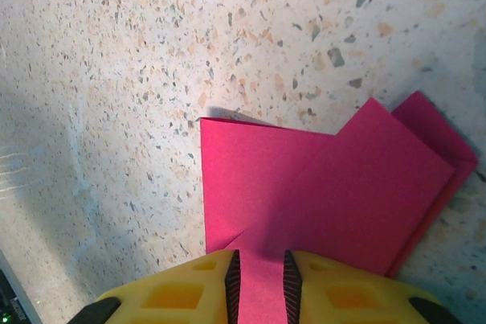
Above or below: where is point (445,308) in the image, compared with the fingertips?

below

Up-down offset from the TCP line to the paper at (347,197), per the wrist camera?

2.8 cm up

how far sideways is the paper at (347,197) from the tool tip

2.0 cm to the right

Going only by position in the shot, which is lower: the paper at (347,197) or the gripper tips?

the gripper tips

